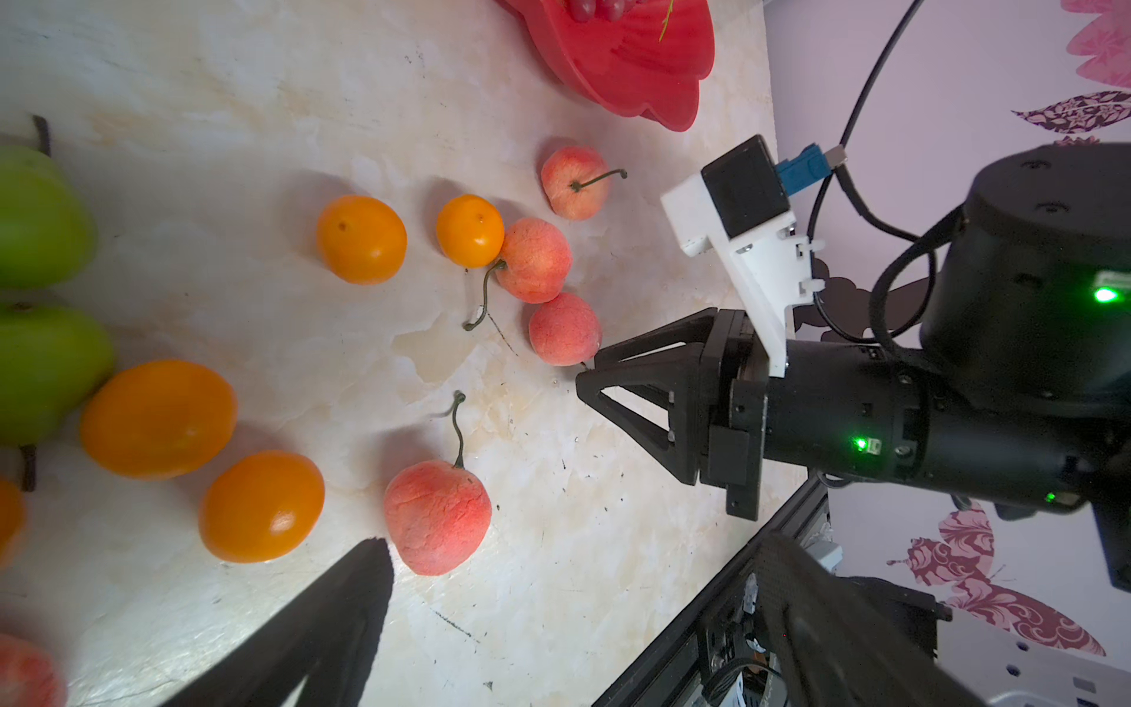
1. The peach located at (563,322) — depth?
about 21.6 cm
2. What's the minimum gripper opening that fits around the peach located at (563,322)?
about 3.9 cm
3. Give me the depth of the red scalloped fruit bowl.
about 30.3 cm
